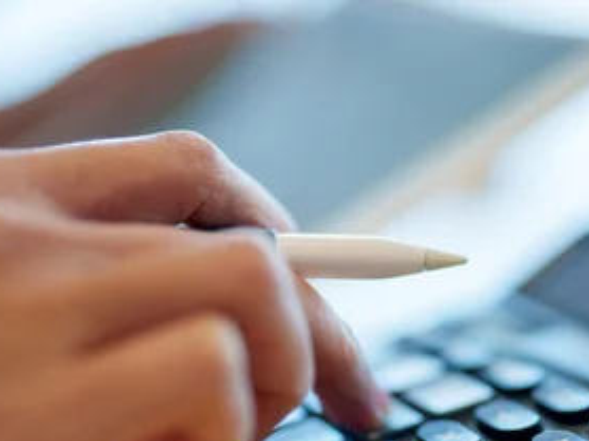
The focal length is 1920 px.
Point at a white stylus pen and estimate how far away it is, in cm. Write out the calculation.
Position in the image: (359, 256)
Opposite edges: (279, 250), (467, 260)
Apparent span = √((467 - 279)² + (260 - 250)²) = 188 px
Actual span ≈ 4.4 cm
Depth = focal length · actual span / apparent span = 1920 · 4.4 / 188 = 44.9 cm
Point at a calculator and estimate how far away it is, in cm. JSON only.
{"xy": [539, 433], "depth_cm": 44.4}
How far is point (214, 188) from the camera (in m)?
0.442
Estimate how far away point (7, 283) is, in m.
0.382
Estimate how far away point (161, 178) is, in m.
0.430
